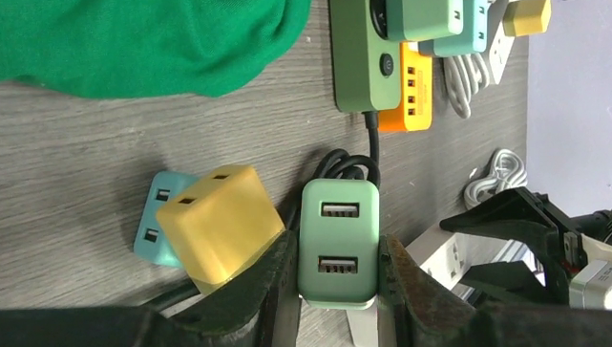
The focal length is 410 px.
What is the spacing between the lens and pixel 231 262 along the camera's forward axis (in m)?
0.164

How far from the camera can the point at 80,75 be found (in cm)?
14.1

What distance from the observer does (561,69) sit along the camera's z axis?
2.224 ft

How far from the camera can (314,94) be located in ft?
0.906

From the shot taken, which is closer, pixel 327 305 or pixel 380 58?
pixel 327 305

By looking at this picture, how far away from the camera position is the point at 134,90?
0.519 ft

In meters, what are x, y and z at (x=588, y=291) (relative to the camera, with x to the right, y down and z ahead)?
(0.183, 0.076, 0.247)

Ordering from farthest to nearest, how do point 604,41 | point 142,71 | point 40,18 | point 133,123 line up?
point 604,41 > point 133,123 > point 142,71 > point 40,18

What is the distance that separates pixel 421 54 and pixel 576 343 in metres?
0.317

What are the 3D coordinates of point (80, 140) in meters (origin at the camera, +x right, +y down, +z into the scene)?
(-0.089, -0.013, 0.172)

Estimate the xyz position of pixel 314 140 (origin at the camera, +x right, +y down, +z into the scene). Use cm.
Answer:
(0.6, -2.2, 27.9)

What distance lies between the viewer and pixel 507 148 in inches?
24.81

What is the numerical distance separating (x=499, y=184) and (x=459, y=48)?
28.5 cm

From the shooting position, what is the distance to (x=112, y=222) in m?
0.182

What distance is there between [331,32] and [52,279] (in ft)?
0.707

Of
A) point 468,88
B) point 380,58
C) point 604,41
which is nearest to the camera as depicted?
point 380,58

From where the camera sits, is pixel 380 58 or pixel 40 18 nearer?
pixel 40 18

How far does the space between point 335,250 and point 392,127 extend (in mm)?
207

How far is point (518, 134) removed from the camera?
2.233 ft

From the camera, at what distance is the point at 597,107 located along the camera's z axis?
25.88 inches

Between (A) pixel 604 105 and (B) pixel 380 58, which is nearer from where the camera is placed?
(B) pixel 380 58

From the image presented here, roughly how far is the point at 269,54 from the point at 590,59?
685 mm

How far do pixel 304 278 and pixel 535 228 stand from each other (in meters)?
0.260
